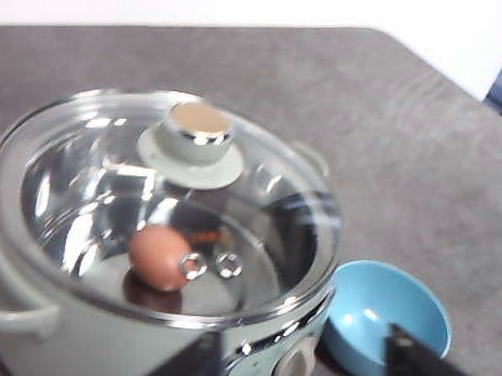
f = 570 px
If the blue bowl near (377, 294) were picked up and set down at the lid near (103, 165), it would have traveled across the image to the left.
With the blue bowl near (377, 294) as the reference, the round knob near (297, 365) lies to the left in the picture.
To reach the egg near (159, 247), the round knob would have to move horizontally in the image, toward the left.
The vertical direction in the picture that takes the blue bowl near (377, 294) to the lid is up.
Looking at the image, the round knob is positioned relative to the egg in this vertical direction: down.
